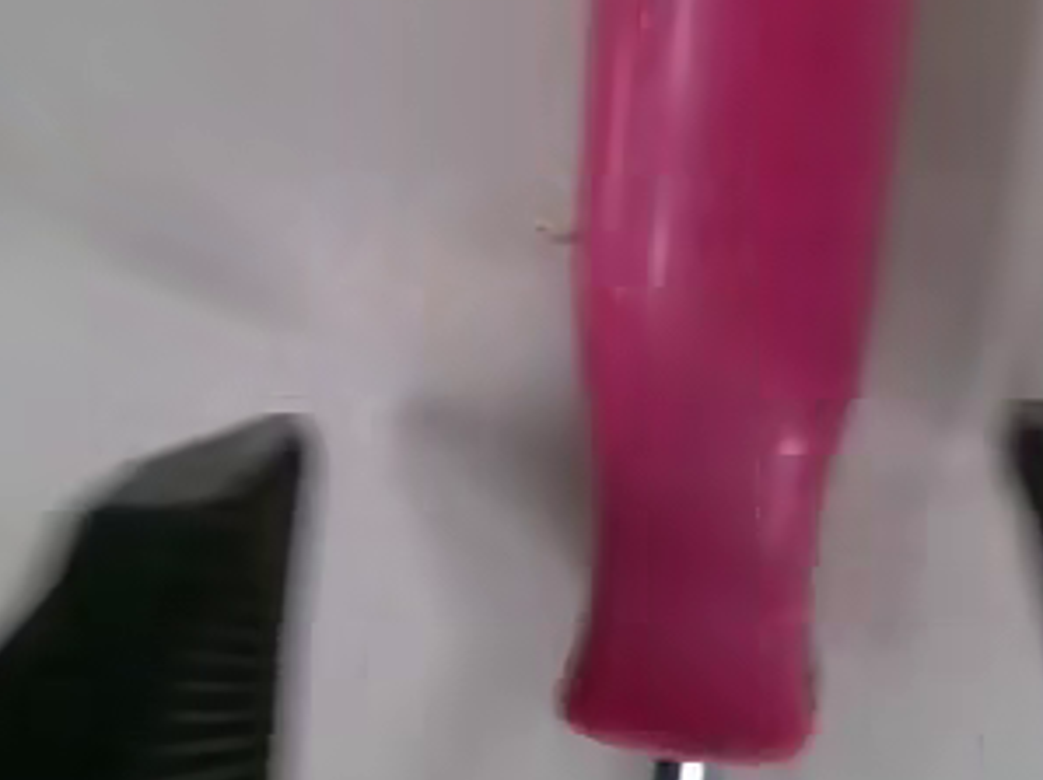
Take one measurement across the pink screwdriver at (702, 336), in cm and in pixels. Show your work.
Physical size ≈ 2.0 cm
Edges: (579, 329), (862, 347)
Size in pixels = √((862 − 579)² + (347 − 329)²) = 284 px
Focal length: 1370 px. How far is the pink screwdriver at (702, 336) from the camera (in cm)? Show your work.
Distance = focal length × physical size / size in pixels = 1370 × 2.0 / 284 = 9.6 cm
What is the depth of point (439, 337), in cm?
10.3
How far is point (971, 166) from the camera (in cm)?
9.1
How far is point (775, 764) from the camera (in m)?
0.102
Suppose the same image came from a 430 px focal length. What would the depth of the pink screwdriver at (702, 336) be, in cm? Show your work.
Distance = focal length × physical size / size in pixels = 430 × 2.0 / 284 = 3.0 cm
